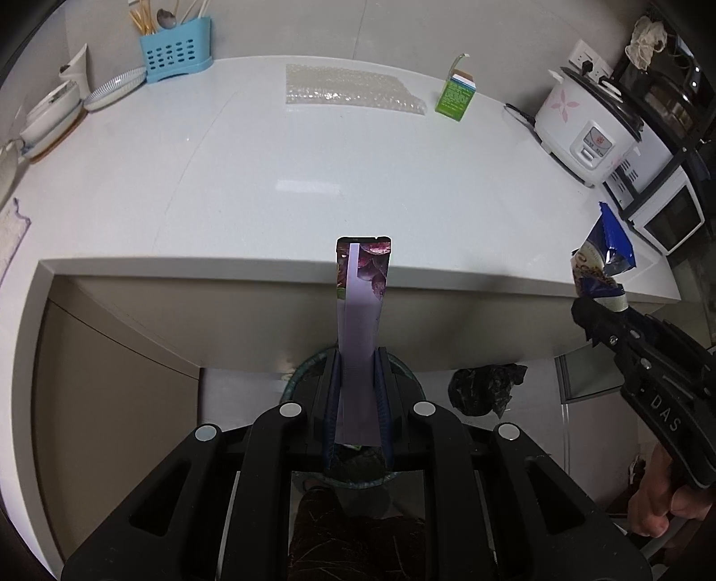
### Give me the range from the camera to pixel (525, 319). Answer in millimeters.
around 449 millimeters

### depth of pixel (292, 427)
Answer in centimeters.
around 7.3 centimeters

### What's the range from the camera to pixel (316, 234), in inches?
around 8.9 inches

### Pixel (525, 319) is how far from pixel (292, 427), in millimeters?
around 507 millimeters

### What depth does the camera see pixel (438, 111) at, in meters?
around 0.382 meters

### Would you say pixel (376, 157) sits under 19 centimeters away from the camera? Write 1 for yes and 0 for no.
0

